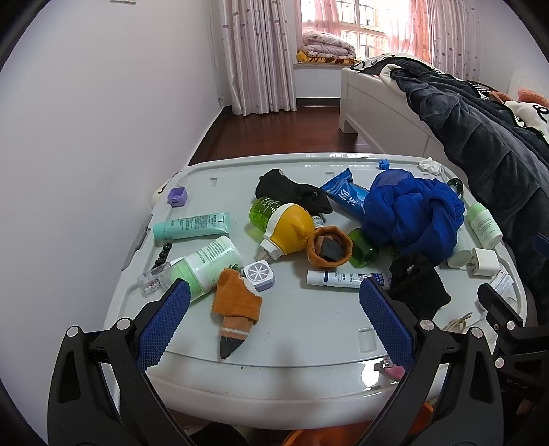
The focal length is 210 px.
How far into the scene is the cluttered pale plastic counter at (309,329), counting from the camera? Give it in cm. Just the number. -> 20.1
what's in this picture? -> A black and blue gripper is in front of a white table scattered with bottles, cloths and other small items, with a curtained window and a bed or couch with dark bedding behind it.
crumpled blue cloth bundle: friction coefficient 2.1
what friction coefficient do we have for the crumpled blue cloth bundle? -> The blue cloth bundle's friction coefficient is 2.1.
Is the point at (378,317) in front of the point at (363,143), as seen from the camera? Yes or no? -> Yes.
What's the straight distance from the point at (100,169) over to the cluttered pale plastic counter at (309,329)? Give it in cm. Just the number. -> 60.1
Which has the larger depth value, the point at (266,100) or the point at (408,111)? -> point at (266,100)
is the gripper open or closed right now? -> The gripper is open.
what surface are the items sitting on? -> They're on a white table with rounded corners.
